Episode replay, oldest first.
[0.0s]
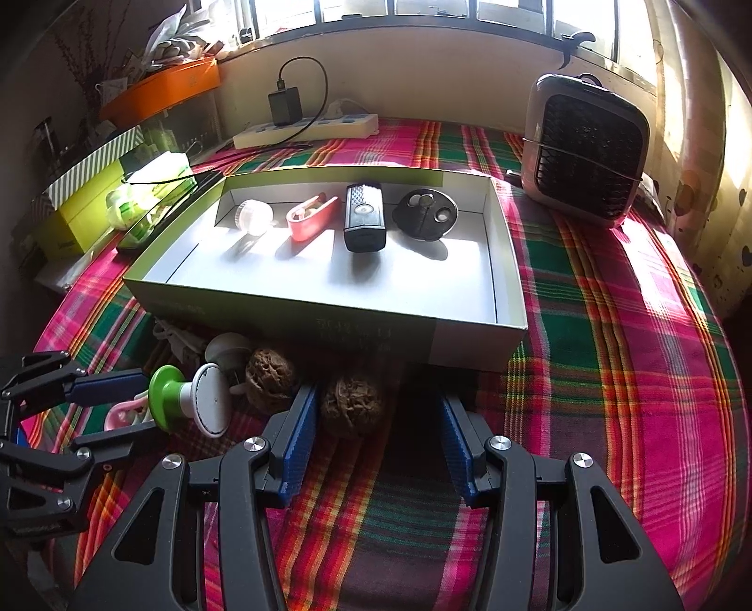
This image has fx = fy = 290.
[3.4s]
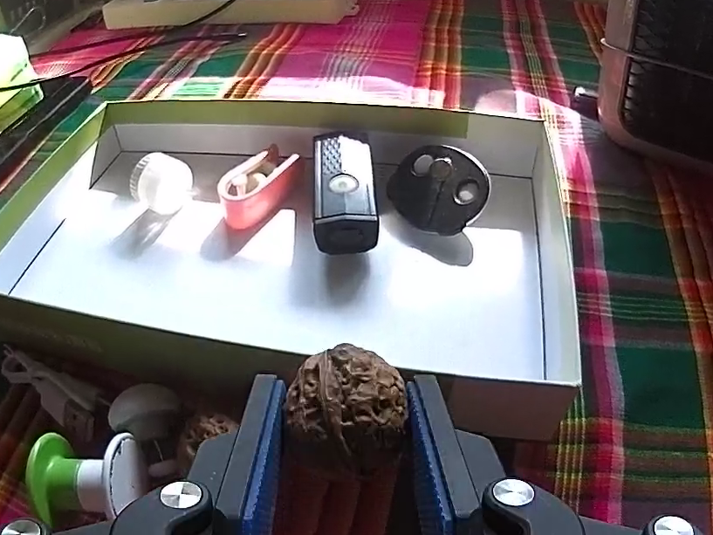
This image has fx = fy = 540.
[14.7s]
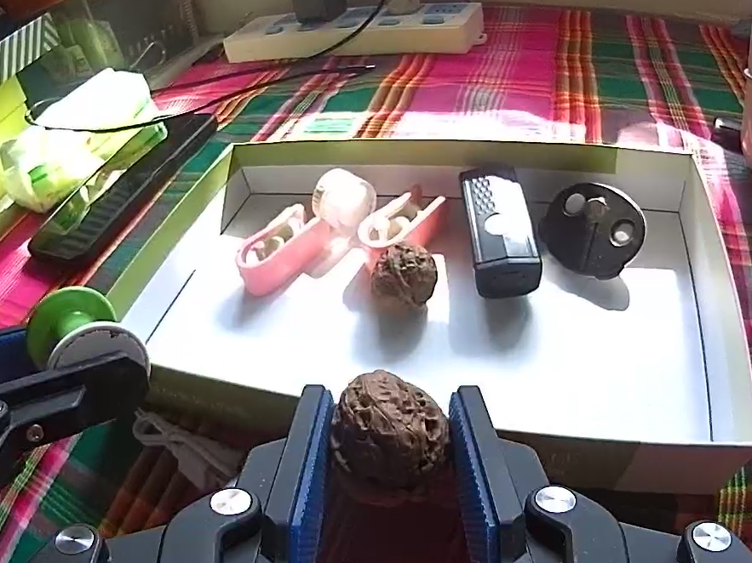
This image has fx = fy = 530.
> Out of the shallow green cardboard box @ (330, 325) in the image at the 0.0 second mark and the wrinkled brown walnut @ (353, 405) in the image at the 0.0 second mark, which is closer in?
The wrinkled brown walnut
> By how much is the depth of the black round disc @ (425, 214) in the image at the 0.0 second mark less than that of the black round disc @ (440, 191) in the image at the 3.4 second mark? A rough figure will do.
43 millimetres
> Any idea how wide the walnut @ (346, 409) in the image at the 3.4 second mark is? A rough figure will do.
26 millimetres
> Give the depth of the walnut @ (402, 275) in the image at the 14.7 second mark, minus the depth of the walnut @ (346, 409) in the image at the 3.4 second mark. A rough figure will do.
96 millimetres
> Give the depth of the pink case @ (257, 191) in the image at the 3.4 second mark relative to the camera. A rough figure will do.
239 millimetres
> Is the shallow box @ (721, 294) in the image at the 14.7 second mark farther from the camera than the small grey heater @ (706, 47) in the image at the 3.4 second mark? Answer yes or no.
No
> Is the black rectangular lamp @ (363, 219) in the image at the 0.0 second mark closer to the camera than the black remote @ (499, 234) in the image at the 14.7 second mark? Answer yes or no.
Yes
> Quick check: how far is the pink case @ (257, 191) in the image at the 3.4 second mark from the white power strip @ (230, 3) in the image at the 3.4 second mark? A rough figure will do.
291 millimetres
